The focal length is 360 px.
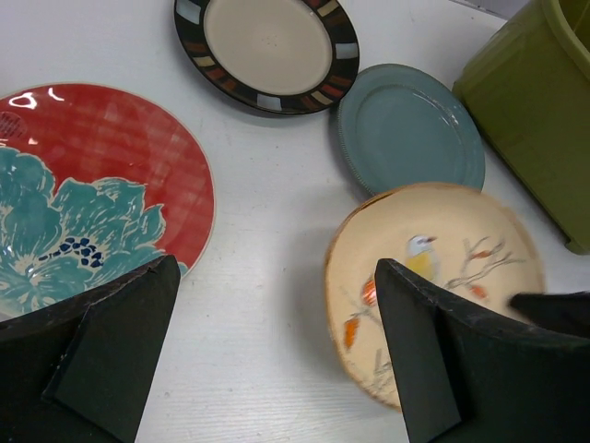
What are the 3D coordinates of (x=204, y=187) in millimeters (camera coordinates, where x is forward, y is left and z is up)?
(340, 79, 35)

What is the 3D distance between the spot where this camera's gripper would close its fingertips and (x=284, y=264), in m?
0.223

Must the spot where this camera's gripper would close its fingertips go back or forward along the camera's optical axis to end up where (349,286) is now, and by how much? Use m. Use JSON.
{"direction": "forward", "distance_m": 0.167}

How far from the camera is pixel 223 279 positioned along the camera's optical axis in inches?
13.68

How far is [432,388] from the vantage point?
9.0 cm

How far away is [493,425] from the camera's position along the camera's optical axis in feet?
0.221

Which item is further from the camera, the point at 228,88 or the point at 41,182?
the point at 228,88

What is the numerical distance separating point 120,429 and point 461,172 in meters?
0.476

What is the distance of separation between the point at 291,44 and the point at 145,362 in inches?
16.46

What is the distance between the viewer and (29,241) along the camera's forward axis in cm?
29.1

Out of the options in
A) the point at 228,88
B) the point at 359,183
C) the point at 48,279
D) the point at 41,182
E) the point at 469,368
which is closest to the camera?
the point at 469,368

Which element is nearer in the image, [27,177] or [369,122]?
[27,177]

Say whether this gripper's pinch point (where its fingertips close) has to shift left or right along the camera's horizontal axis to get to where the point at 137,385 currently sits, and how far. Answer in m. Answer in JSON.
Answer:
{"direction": "left", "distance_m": 0.042}

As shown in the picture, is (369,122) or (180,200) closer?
(180,200)

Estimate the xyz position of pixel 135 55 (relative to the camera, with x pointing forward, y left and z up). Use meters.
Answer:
(0.378, 0.160, 0.178)

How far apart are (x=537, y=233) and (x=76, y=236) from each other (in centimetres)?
56.7

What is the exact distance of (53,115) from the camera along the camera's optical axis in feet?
1.044

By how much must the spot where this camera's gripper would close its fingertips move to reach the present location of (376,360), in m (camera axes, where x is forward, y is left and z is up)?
(0.162, -0.082, -0.100)

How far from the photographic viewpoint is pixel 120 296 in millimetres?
101

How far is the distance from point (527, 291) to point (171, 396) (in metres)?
0.324

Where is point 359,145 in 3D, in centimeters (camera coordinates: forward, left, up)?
(42.9, -8.4, 9.4)

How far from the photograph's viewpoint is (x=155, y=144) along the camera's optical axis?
34.2 cm

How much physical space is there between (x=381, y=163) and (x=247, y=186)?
0.168m

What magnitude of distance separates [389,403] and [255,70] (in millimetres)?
364

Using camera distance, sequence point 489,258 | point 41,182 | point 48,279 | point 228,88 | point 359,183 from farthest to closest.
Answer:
1. point 359,183
2. point 228,88
3. point 489,258
4. point 41,182
5. point 48,279

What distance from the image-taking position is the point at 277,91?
410 millimetres

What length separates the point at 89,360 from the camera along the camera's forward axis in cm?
8.6
